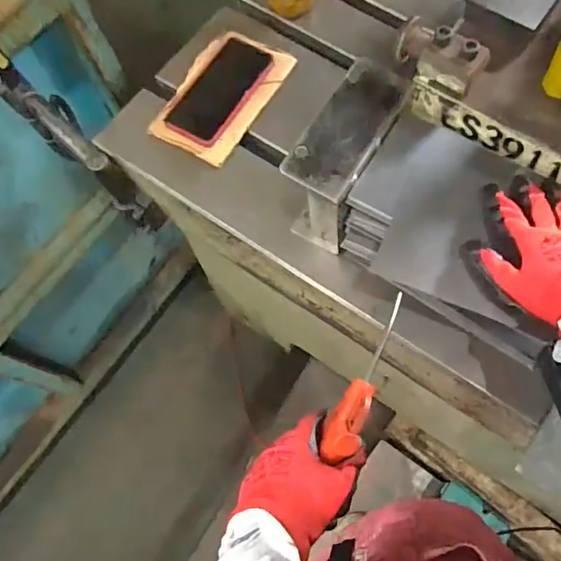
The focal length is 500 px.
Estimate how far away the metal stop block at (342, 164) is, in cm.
57.2
